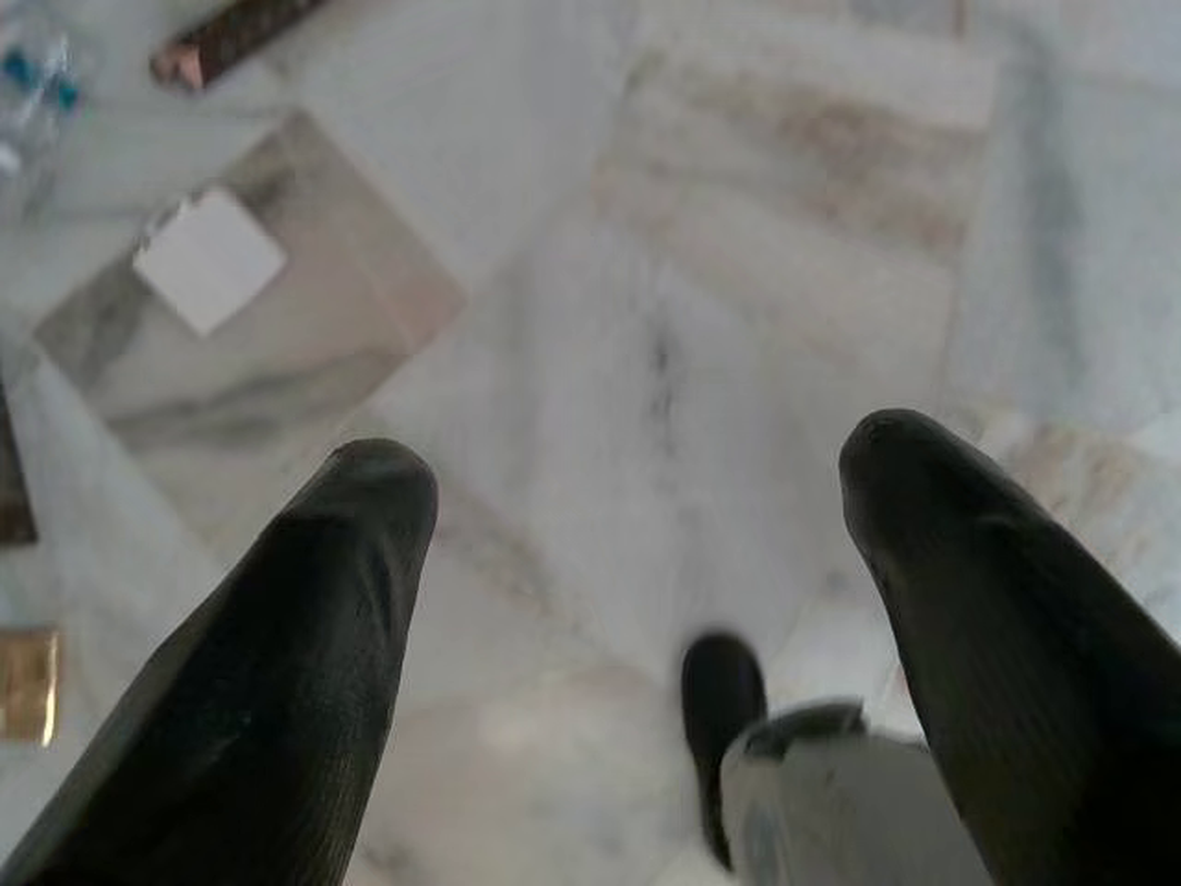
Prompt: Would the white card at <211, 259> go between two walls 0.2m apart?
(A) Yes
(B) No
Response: (A)

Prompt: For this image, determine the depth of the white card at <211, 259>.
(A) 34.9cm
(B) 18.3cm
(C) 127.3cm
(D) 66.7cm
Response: (D)

